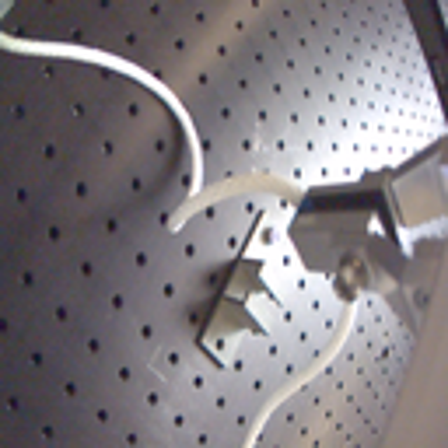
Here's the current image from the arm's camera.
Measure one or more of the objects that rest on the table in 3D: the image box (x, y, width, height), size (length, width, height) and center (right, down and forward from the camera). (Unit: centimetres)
metal bracket: [200, 214, 94, 154], [10.1, 5.2, 2.9], [3.1, 3.7, 26.3] cm

